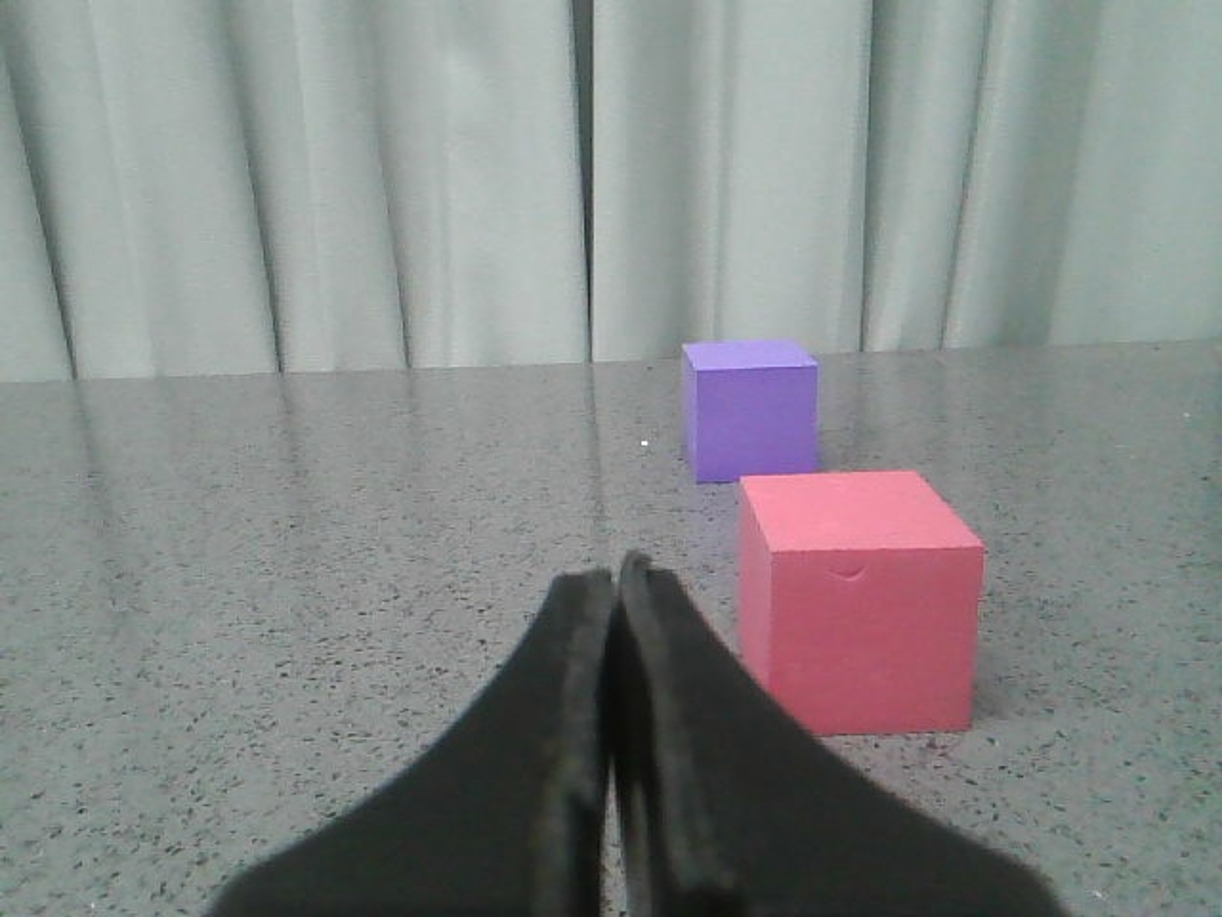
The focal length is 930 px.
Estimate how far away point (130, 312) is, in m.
0.709
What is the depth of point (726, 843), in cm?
6.3
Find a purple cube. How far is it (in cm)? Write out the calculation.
Location: (749, 390)
Endpoints: (686, 411), (816, 411)
Apparent span = 816 - 686 = 130 px
Physical span ~ 6.4 cm
Distance from the camera = focal length * physical span / apparent span = 930 * 6.4 / 130 = 45.8 cm
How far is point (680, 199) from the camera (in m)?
0.706
